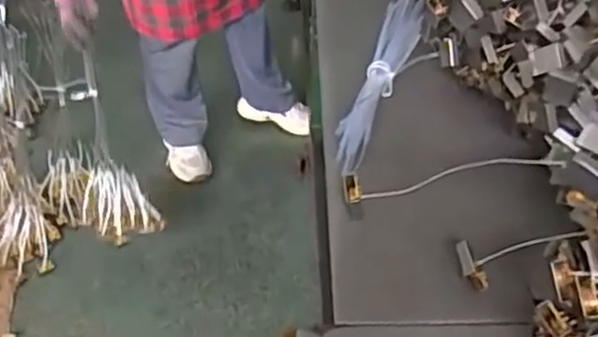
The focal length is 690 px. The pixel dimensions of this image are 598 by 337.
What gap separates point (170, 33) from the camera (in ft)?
5.239

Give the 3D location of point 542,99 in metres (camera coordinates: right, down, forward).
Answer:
(0.242, -0.069, 0.684)

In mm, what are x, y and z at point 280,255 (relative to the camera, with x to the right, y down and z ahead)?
(-43, 204, 1620)

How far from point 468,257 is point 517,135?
0.212 m

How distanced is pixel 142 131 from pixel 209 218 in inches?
12.59

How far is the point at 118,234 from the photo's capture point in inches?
59.01

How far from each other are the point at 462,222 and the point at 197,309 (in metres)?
0.965

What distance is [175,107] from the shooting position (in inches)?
69.79

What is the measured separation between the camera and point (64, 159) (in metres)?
1.723

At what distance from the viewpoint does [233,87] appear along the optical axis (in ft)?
6.120

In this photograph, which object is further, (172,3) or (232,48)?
(232,48)

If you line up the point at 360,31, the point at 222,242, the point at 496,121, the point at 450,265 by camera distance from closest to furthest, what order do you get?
the point at 450,265, the point at 496,121, the point at 360,31, the point at 222,242

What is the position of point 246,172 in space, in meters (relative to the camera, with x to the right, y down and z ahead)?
(-0.137, 0.010, 1.809)

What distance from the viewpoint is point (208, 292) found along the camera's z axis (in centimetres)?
156.5

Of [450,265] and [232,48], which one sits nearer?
[450,265]

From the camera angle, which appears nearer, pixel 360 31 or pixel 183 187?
pixel 360 31

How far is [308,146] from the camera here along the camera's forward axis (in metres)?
1.916

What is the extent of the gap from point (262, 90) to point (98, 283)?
2.109 feet

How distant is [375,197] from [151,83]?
1166 mm

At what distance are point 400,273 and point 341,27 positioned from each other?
0.497m

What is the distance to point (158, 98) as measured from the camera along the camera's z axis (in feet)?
5.787

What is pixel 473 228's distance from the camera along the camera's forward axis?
26.96 inches

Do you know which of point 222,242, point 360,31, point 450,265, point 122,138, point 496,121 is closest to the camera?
point 450,265
